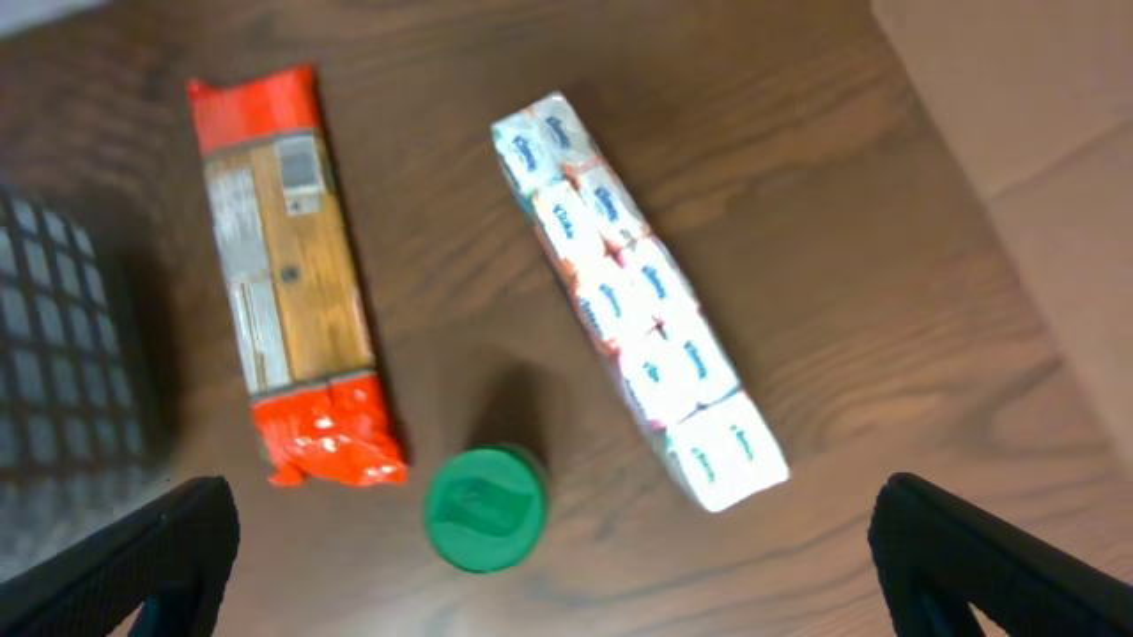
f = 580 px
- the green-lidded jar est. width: 65mm
